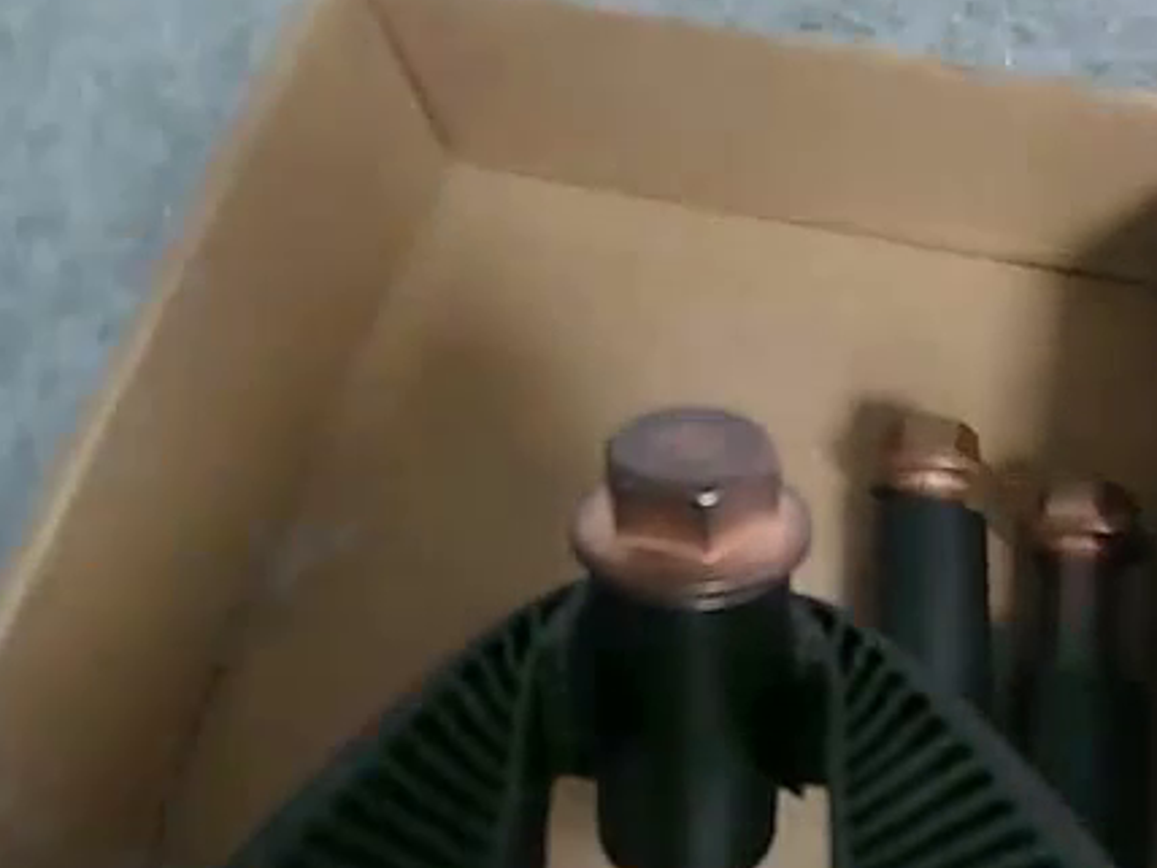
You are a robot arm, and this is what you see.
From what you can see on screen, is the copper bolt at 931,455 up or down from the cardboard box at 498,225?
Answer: down
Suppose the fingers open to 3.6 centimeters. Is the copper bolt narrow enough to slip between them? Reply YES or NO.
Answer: YES
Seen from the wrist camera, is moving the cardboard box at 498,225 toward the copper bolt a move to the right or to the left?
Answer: right
